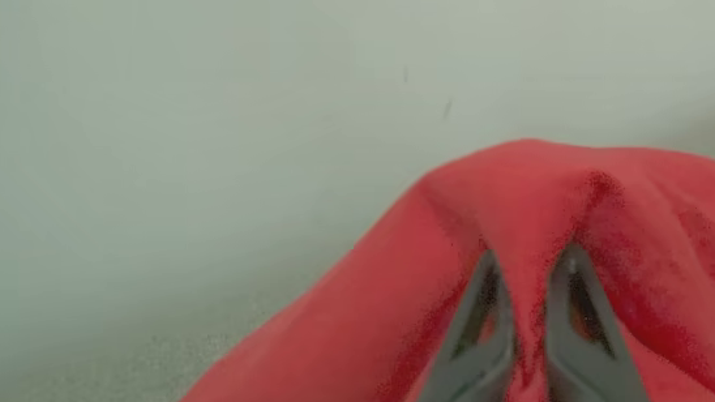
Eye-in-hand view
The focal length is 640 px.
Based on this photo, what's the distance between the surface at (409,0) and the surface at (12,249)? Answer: 11.5 inches
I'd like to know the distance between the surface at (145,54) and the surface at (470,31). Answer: 8.4 inches
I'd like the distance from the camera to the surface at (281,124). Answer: 18.0 inches
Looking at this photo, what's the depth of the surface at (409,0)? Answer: 17.4 inches
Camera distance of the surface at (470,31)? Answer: 18.4 inches
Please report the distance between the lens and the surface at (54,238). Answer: 17.5 inches
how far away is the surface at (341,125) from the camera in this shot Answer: 18.6 inches
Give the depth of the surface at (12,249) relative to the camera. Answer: 17.3 inches
